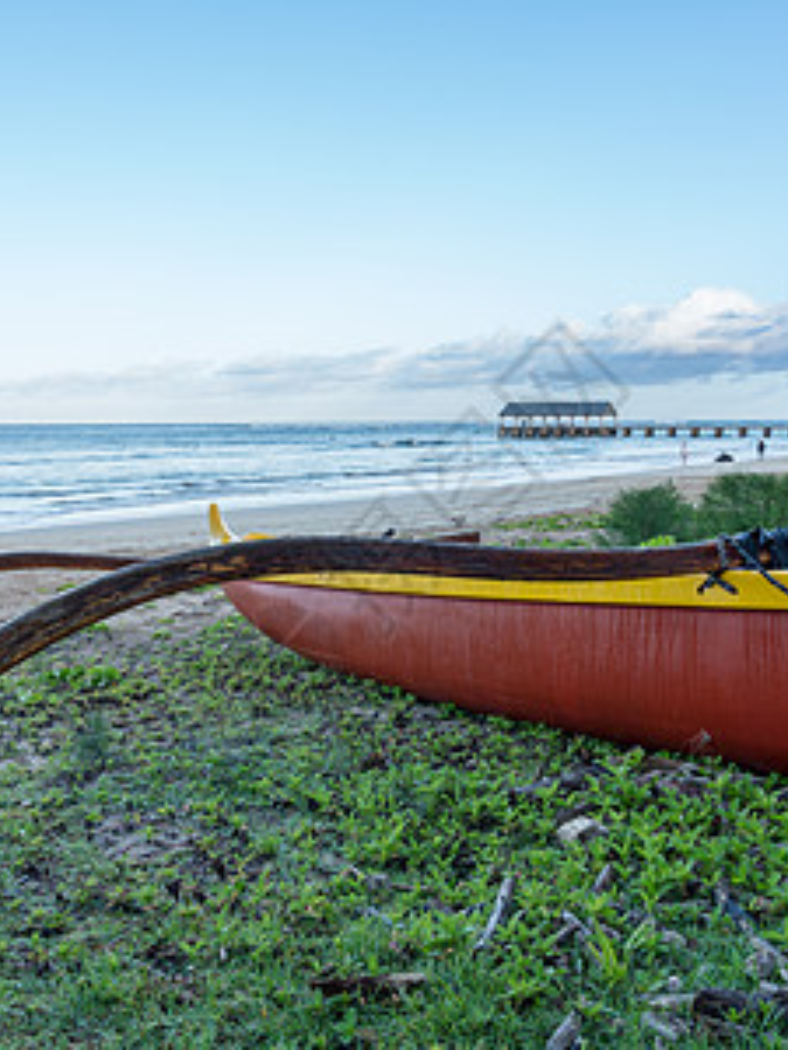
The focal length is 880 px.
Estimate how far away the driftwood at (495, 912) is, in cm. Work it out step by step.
Opposite edges: (513, 875), (482, 949)
Actual size ≈ 20.8 cm
Apparent size = sqrt((513 - 482)^2 + (949 - 875)^2) = 80 px
Depth = focal length * actual size / apparent size = 880 * 20.8 / 80 = 228.8 cm
